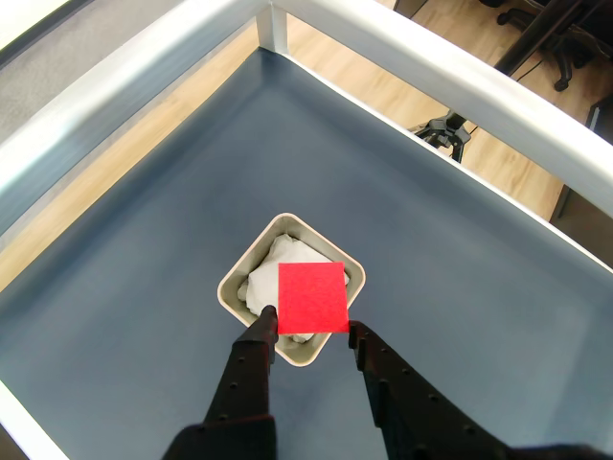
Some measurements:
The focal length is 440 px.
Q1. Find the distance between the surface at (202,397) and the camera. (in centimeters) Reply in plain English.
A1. The distance between the lens and the surface at (202,397) is 26.8 centimeters.

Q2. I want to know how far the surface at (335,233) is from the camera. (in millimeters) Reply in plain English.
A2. The surface at (335,233) has a depth from the camera of 319 millimeters.

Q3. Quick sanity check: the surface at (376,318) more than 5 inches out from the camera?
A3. Yes.

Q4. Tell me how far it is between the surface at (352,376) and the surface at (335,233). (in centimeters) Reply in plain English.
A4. Taking depth into account, the surface at (352,376) and the surface at (335,233) are 10.4 centimeters apart.

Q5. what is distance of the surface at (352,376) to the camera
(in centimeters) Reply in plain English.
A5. The surface at (352,376) is at a depth of 28.0 centimeters.

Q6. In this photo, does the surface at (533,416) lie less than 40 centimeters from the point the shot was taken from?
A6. Yes.

